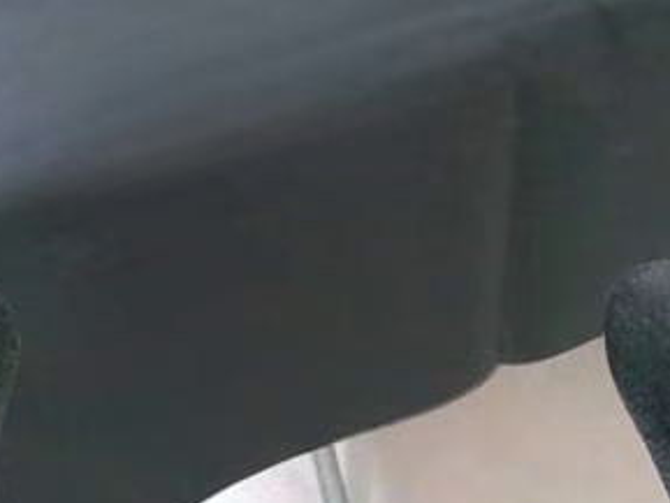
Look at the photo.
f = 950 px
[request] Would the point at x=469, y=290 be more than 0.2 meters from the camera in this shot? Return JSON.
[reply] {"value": true}
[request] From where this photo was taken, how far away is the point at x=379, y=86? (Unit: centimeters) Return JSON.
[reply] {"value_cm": 29.2}
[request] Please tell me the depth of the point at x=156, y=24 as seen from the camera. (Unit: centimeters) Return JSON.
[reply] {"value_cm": 30.3}
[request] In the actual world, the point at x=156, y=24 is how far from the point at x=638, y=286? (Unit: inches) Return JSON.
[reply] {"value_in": 9.3}
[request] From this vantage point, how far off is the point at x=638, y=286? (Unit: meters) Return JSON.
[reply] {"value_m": 0.100}
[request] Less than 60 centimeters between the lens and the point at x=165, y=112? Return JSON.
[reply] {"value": true}
